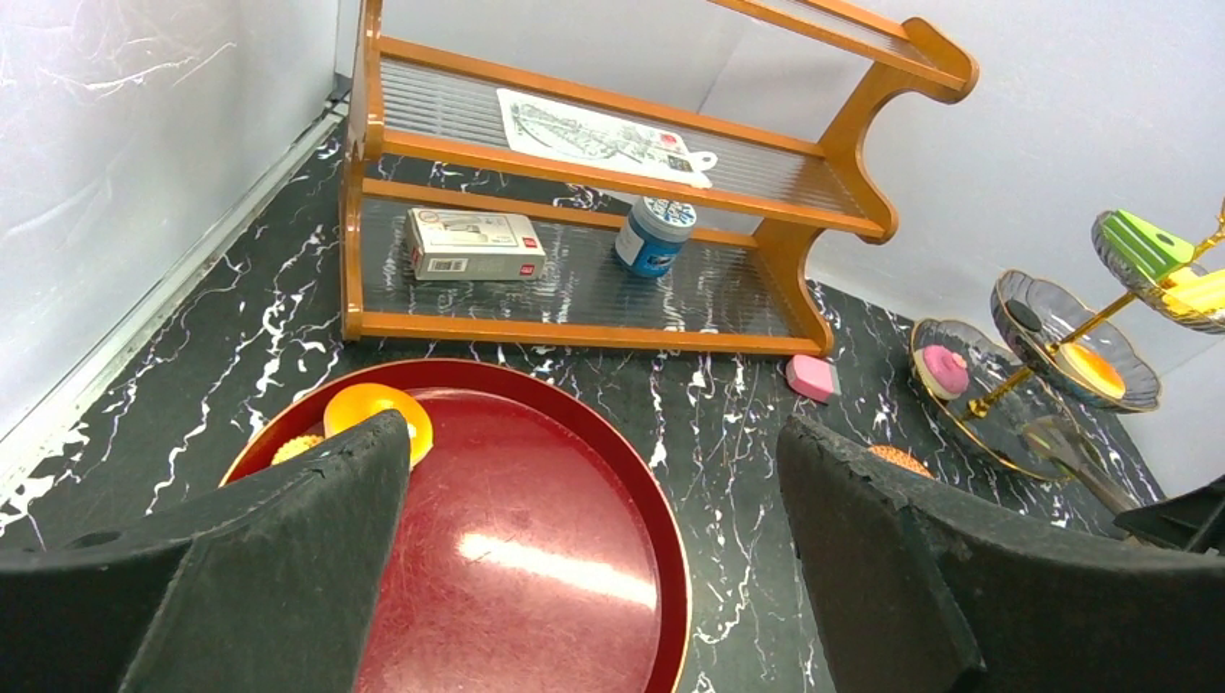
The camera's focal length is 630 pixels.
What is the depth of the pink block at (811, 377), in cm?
66.4
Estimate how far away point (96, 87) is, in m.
0.360
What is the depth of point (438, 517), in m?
0.415
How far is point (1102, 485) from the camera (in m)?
0.704
